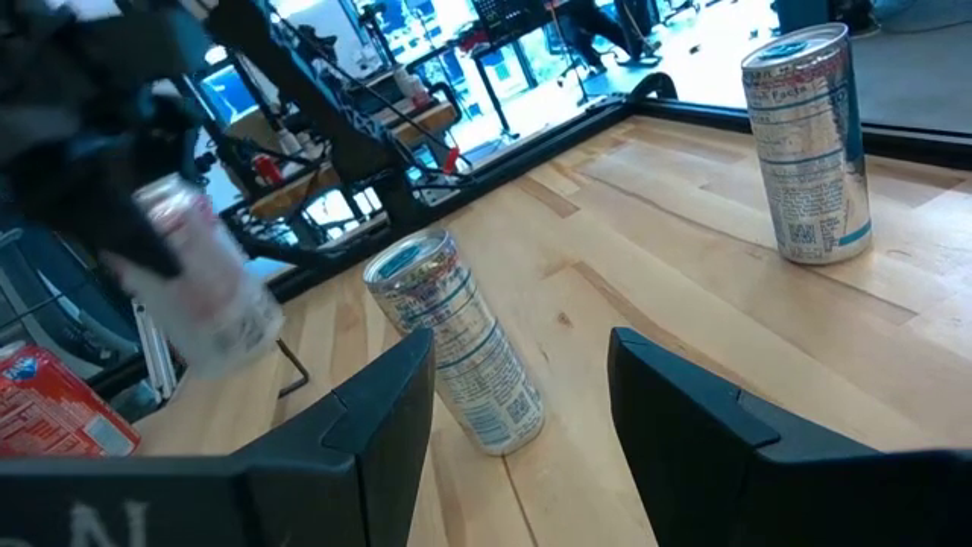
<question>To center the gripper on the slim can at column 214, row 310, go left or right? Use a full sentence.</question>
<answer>Aligning the TCP with the slim can at column 214, row 310 requires a shift to the left.</answer>
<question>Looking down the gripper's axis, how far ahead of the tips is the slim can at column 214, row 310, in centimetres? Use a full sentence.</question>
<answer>To be level with the slim can at column 214, row 310, the gripper must still advance 17.6 cm.</answer>
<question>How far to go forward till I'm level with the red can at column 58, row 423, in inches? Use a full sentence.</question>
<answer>The remaining forward travel before the fingers are even with the red can at column 58, row 423 is 7.9 in.</answer>
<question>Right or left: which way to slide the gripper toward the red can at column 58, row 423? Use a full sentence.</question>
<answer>Measured against the claw, the red can at column 58, row 423 lies left.</answer>
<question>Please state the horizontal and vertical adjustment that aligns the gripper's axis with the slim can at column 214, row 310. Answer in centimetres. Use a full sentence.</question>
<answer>The sideways and vertical offset from the gripper's axis to the slim can at column 214, row 310 is 17.7 cm left and 7.1 cm down.</answer>
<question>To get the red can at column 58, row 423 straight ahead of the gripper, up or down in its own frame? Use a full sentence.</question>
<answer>To aim directly at the red can at column 58, row 423, the end effector must shift, in its own frame, down.</answer>
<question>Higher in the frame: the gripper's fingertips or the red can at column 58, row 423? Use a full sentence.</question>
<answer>The gripper's fingertips are higher in the frame.</answer>
